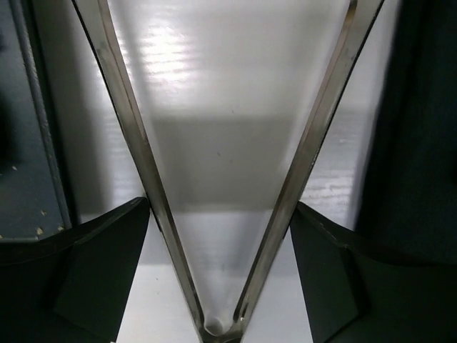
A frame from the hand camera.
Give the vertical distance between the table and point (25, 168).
0 millimeters
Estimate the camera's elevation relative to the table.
136 millimeters
